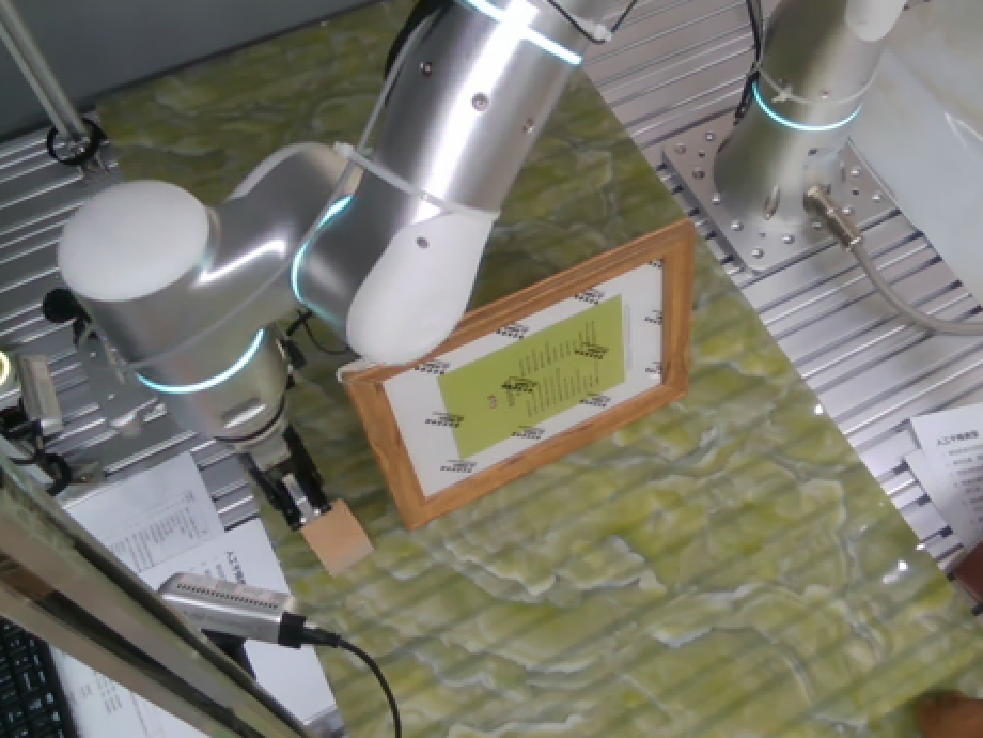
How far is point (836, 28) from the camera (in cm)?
96.3
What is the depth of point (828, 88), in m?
1.032
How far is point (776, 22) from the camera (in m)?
1.025
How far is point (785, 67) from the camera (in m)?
1.032
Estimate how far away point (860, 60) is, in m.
1.004
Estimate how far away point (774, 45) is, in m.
1.033
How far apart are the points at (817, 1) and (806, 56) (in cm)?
6.4
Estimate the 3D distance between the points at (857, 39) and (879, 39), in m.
0.035
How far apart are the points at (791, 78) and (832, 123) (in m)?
0.082
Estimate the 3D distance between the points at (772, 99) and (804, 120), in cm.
4.2
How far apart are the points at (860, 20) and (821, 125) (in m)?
0.154
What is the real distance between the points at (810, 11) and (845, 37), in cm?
4.2
